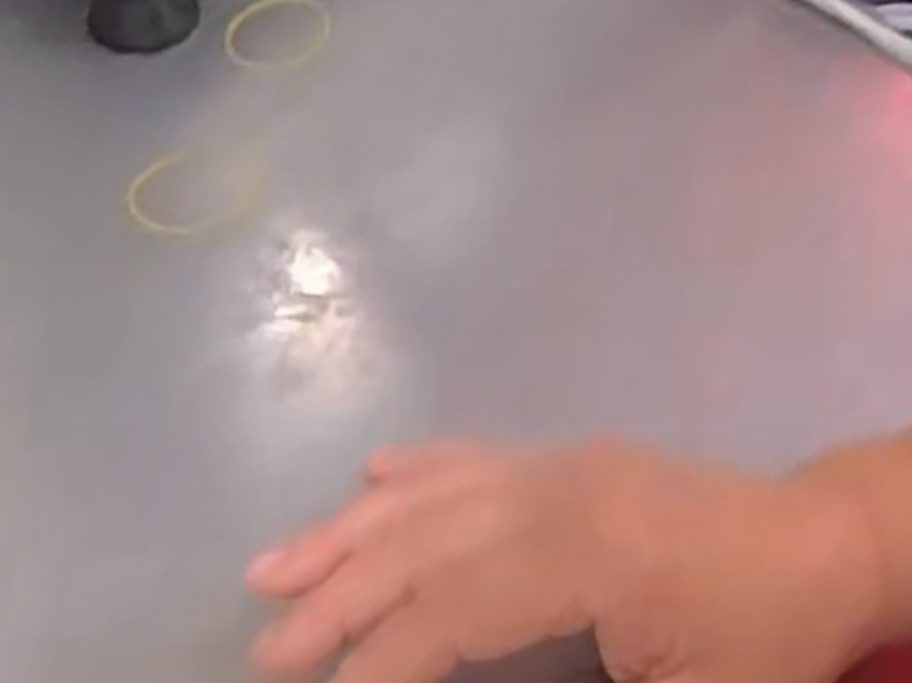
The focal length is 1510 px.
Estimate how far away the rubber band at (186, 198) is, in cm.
51.2
